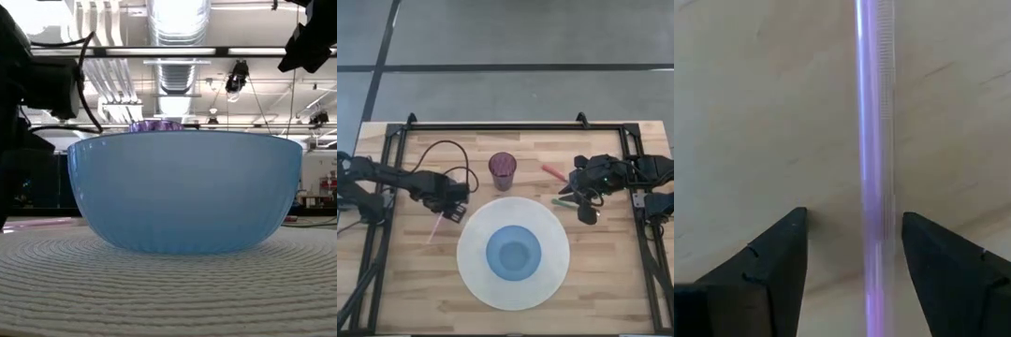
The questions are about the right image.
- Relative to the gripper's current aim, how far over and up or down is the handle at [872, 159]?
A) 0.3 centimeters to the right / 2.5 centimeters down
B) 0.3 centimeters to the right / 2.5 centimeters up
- B)
